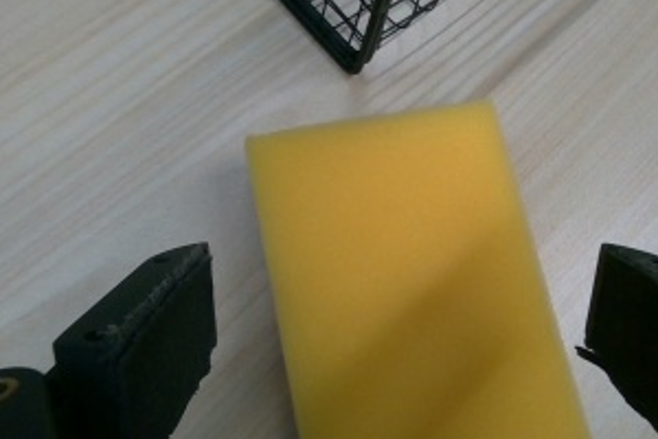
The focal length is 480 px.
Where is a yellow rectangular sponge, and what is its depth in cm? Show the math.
Location: (439, 413)
Opposite edges: (284, 344), (547, 295)
Size in the image = √((547 - 284)² + (344 - 295)²) = 268 px
Actual size ≈ 6.9 cm
Depth = focal length · actual size / size in the image = 480 · 6.9 / 268 = 12.4 cm
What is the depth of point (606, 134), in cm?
16.9
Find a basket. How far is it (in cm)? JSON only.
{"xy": [354, 9], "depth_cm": 16.4}
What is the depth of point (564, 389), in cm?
12.0
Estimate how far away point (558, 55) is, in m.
0.173
